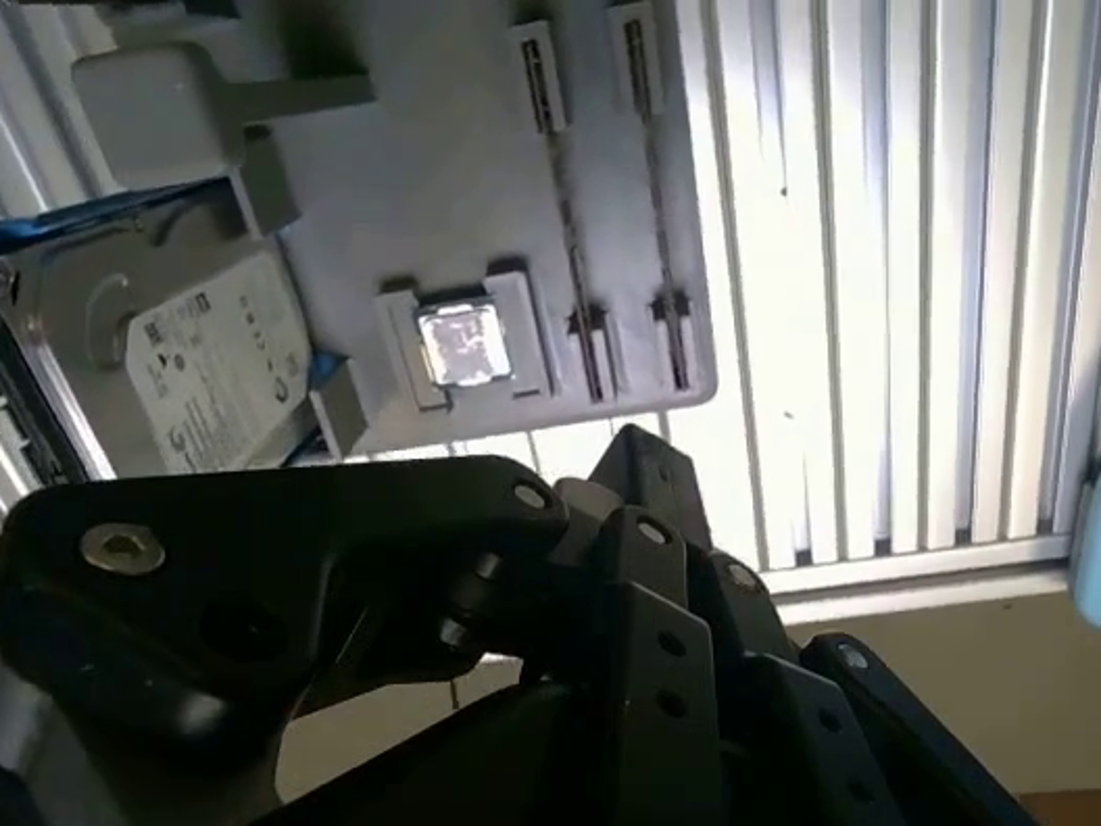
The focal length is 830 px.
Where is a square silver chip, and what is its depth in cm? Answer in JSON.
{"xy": [463, 343], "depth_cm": 34.6}
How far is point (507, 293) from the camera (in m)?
0.338
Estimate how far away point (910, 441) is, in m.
0.386
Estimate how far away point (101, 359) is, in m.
0.230
